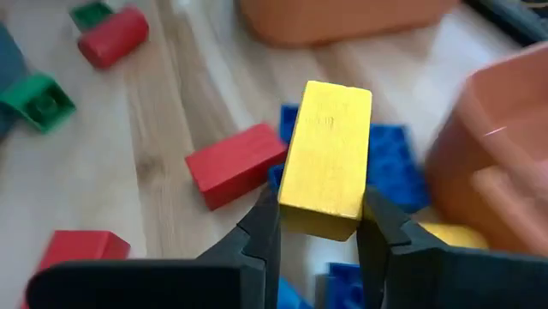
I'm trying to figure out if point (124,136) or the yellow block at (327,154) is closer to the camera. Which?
yellow block at (327,154)
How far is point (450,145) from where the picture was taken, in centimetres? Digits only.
15.5
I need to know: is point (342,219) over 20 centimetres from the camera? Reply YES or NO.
NO
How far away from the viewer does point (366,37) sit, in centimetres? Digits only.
30.6
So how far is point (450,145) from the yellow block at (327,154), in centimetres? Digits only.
9.4
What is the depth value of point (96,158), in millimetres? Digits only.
207
